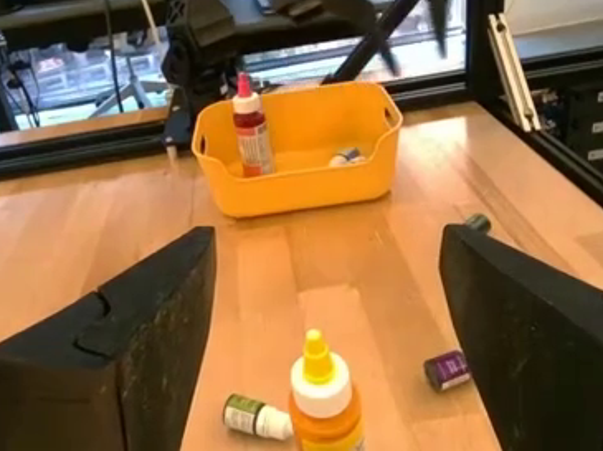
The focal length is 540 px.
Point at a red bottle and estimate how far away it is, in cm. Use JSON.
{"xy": [250, 119], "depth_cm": 53.5}
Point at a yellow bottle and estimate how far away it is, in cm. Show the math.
Position in the image: (322, 400)
Opposite edges: (291, 394), (355, 388)
Size in the image = √((355 − 291)² + (394 − 388)²) = 64 px
Real size ≈ 2.9 cm
Depth = focal length × real size ÷ size in the image = 540 × 2.9 ÷ 64 = 24.5 cm
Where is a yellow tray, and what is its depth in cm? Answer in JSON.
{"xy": [326, 119], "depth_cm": 61.8}
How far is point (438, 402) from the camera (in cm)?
33.1
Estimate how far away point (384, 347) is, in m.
0.374
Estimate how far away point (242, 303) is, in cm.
43.1
